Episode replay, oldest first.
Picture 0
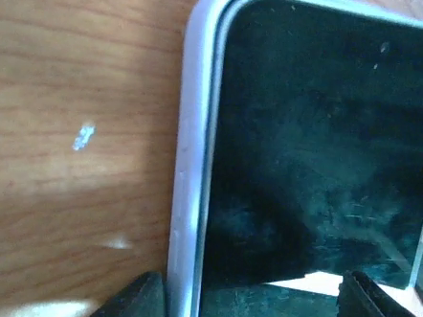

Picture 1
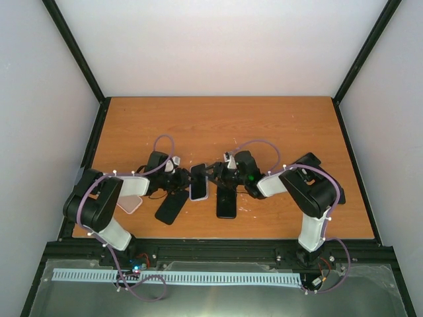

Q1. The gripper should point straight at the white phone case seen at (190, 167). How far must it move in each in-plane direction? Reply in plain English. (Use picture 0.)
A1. For a straight-on approach to the white phone case seen at (190, 167), shift the end effector 1.5 cm to the left and 3.3 cm up.

